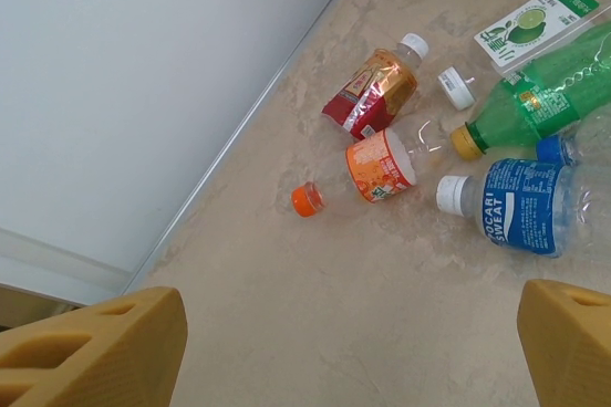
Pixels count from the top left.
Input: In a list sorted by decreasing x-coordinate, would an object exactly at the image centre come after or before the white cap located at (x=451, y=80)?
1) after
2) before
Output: 1)
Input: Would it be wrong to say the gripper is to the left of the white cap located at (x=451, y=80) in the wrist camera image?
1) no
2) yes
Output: 1)
